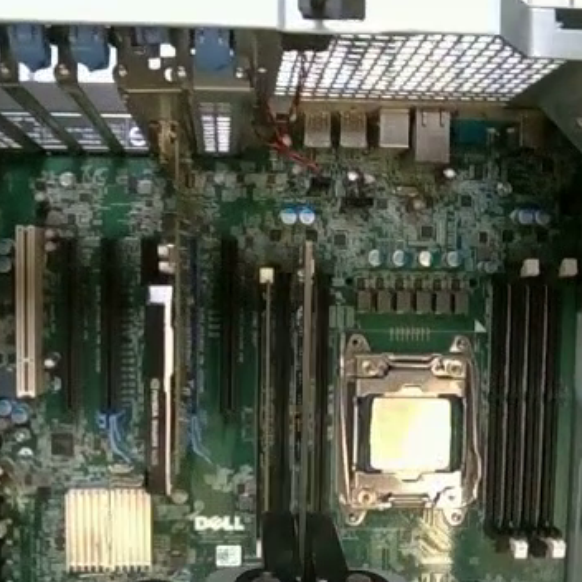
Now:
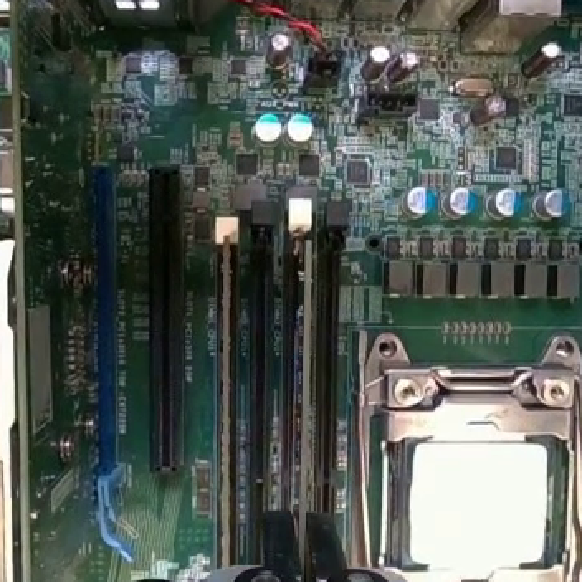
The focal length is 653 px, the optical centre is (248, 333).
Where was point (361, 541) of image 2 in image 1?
[341, 456]
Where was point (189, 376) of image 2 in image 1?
[241, 358]
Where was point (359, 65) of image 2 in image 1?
[341, 178]
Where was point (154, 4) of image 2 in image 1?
[226, 148]
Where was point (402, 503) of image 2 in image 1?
[366, 433]
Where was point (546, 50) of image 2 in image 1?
[446, 173]
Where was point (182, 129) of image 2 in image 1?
[238, 215]
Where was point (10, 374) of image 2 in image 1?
[170, 351]
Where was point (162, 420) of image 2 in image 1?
[226, 384]
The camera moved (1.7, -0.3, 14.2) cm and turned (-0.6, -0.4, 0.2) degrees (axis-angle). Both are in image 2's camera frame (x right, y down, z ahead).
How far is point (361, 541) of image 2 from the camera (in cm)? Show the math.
Match in image 1: (341, 456)
Lens distortion: small
Without the rotation = (341, 456) rotated by (0.6, 0.4, -0.2) degrees = (346, 449)
Shift in y = 449 - 541 = -92 px
Pixels from centre = 449 - 333 = 116 px
Depth = (focal length × move down - pixels from centre × move ahead) / shift = (653 × (-0.3) - 116 × 14.2) / (-92) = (-195.9 - 1647.2) / (-92) = -1843.1 / (-92) = 20.0 cm
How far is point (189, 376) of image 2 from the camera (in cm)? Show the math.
Match in image 1: (241, 358)
Lens distortion: small
Without the rotation = (241, 358) rotated by (0.6, 0.4, -0.2) degrees = (246, 351)
Shift in x = 246 - 189 = 57 px
Pixels from centre = 246 - 248 = -2 px
Depth = (focal length × move right - pixels from centre × move ahead) / shift = (653 × 1.7 - (-2) × 14.2) / 57 = (1110.1 - (-28.4)) / 57 = 1138.5 / 57 = 20.0 cm
